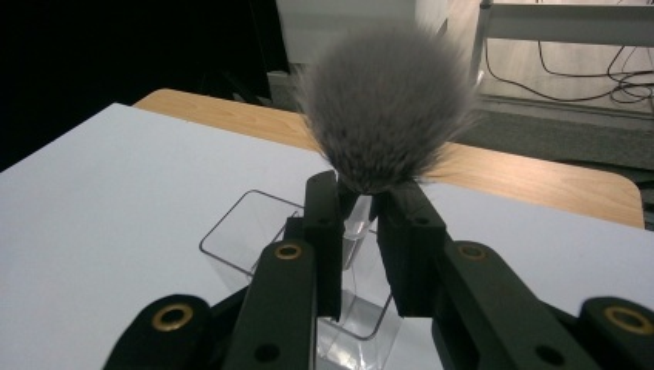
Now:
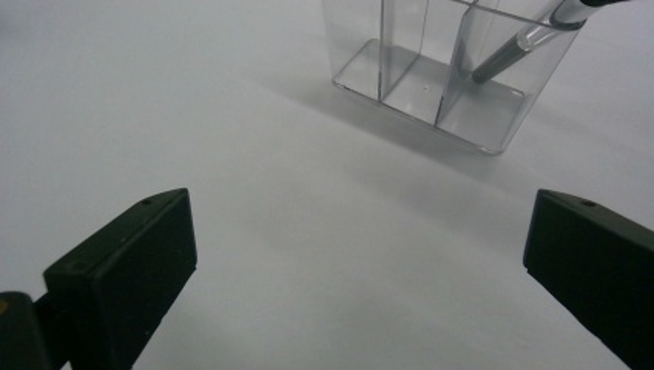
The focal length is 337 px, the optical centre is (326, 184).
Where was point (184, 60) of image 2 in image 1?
[123, 293]
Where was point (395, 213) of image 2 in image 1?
out of view
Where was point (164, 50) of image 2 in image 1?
[107, 281]
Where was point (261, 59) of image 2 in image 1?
[188, 288]
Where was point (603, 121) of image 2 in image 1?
hidden
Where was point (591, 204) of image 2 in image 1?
on the gripper
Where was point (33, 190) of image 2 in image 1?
out of view
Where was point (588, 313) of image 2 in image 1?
on the gripper
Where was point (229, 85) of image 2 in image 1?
hidden
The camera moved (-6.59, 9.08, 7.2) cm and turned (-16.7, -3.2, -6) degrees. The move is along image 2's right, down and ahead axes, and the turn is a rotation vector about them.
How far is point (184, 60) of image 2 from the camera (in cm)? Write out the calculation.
In image 1: (123, 293)
Lens distortion: small
With the camera's turn undone = (123, 293) rotated by (16.7, 3.2, 6) degrees = (151, 171)
Disparity in y = 171 - 60 = 111 px
Pixels from centre = 171 - 184 = -13 px
Depth = (focal length · move down - pixels from centre · move ahead) / disparity = (337 · 9.08 - (-13) · 7.2) / 111 = (3059.96 - (-93.6)) / 111 = 3153.56 / 111 = 28.4 cm
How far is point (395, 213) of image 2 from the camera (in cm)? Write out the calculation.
In image 1: out of view, so can't triangulate
Depth by eye ≈ 19.1 cm
